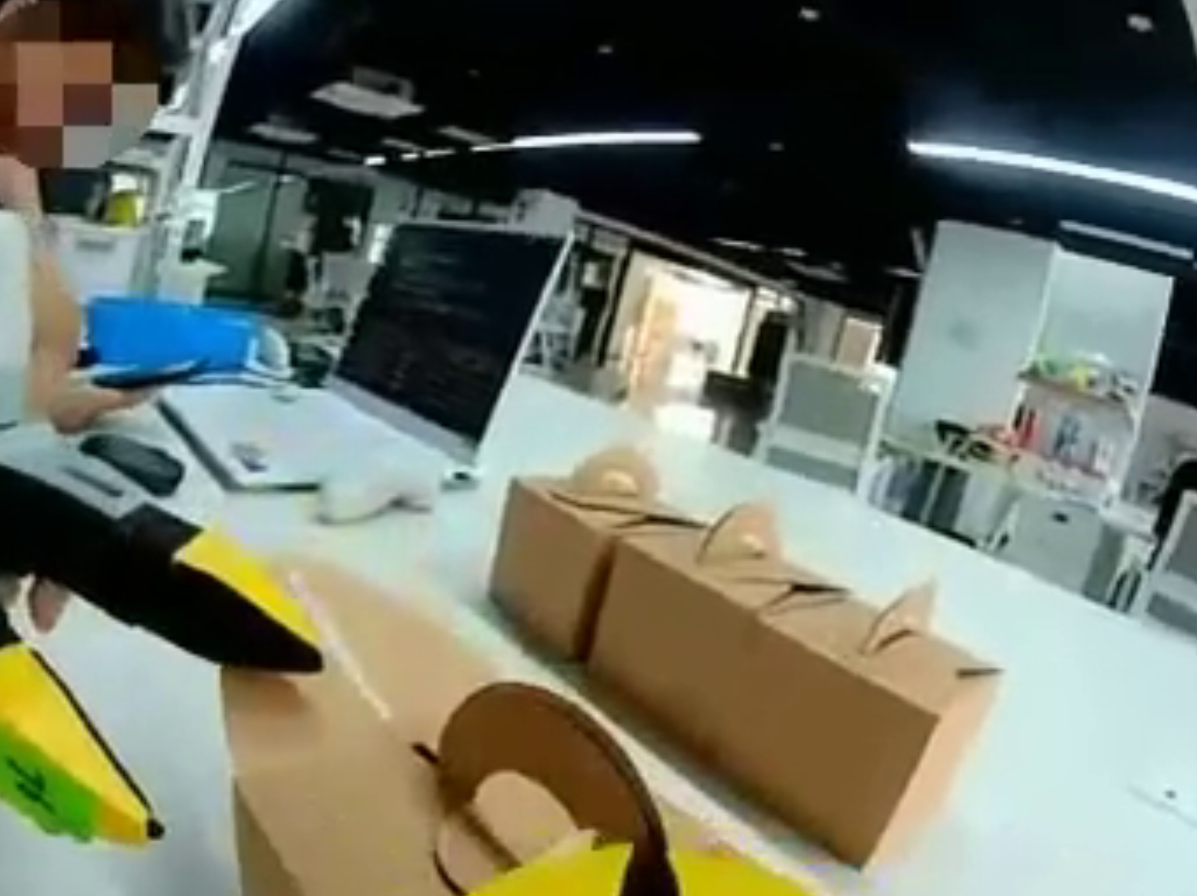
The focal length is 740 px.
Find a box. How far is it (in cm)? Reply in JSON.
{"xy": [568, 526], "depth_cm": 41.3}
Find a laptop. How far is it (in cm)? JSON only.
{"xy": [460, 292], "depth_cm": 76.3}
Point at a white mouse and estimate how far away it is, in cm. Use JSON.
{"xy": [348, 498], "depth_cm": 53.1}
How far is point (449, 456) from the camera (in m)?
0.706
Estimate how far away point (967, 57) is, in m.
2.712
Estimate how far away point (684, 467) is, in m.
1.113
